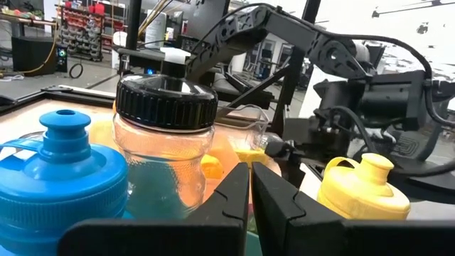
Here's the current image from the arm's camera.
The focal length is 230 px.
Query: If the true camera distance of the blue bottle at (x=64, y=187) were mistakenly recorded as the distance of the black lid, would the recorded value for the black lid be too low or too high?
Result: too low
Query: Someone behind the camera has a finger on the black lid. Should I tell them to slide it left or right to reach the blue bottle at (x=64, y=187)?
Result: left
Query: If I tell someone to run a cable straight from the camera to one object, which needs more cable, the black lid or the blue bottle at (x=64, y=187)?
Result: the black lid
Query: Which direction, right or left, would a camera pan that heads away from the blue bottle at (x=64, y=187)?
Result: right
Query: Reading the image from its top edge downward, does the black lid come after the blue bottle at (x=64, y=187)?
Result: no
